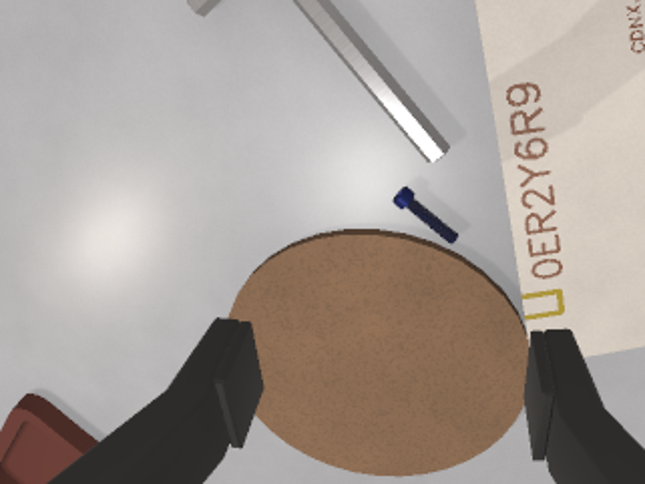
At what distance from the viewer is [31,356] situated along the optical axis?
9.77 inches

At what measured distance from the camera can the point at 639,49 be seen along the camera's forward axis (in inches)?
4.80

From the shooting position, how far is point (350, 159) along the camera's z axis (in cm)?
17.5

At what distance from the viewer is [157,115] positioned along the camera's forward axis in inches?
7.21

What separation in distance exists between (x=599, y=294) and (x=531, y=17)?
7.6cm

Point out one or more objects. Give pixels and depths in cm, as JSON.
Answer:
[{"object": "coaster", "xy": [384, 352], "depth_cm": 19.8}, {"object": "tray", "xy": [47, 458], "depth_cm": 27.7}, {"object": "hex key", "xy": [326, 25], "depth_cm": 15.3}, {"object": "bolt", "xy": [422, 213], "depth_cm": 17.3}]

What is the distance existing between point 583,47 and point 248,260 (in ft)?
0.398

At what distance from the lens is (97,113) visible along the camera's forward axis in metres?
0.188

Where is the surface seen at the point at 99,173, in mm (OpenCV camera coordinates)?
(-76, -21, 198)

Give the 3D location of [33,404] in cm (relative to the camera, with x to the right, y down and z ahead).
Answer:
(-13.3, 7.5, 25.4)

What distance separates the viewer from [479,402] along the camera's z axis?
20.0 cm

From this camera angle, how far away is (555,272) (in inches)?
5.98

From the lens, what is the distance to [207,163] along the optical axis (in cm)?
18.6
